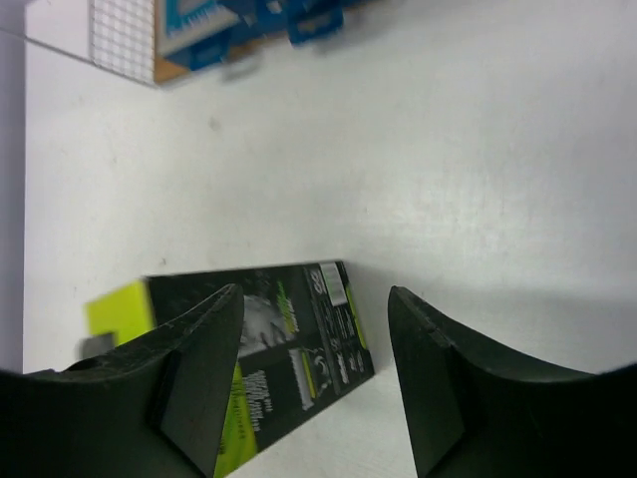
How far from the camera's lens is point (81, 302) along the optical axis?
1.857 feet

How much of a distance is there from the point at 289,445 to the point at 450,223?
0.246 metres

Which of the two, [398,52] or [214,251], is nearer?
[398,52]

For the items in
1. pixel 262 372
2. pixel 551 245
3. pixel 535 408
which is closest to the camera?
pixel 535 408

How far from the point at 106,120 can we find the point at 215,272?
0.429 m

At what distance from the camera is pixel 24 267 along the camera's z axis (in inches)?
26.56

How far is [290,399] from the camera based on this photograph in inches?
8.82

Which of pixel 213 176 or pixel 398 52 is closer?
pixel 398 52

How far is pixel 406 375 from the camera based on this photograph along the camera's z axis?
114mm

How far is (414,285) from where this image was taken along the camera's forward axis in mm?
293

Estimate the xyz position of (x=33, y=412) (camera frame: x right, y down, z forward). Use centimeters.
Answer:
(-3.4, 2.1, 4.6)

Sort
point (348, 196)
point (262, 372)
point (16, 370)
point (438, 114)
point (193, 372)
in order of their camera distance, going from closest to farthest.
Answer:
point (193, 372), point (262, 372), point (438, 114), point (348, 196), point (16, 370)

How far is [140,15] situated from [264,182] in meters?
0.302

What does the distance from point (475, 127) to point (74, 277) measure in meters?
0.579

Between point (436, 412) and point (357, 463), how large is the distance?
0.902ft

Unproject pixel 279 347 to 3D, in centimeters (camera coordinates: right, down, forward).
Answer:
(-2.3, 6.4, 23.2)

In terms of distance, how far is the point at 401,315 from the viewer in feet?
0.398

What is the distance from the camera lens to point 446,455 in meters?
0.080

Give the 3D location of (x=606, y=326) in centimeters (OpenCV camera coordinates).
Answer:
(16.9, 5.1, 22.9)

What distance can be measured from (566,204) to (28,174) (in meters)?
0.783

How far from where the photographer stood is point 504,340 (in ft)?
0.849

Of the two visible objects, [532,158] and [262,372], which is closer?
[262,372]

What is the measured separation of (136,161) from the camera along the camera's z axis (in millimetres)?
488
